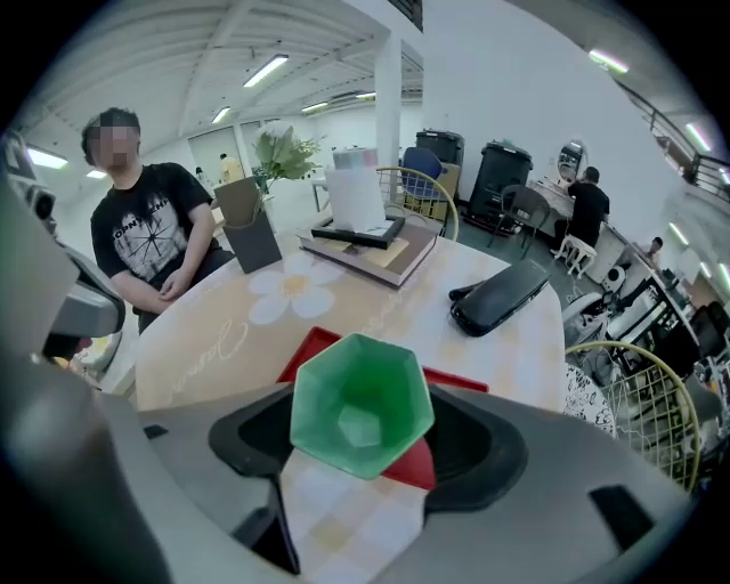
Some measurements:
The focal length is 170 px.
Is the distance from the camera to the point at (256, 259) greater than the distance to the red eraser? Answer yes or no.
I can't spot any red eraser.

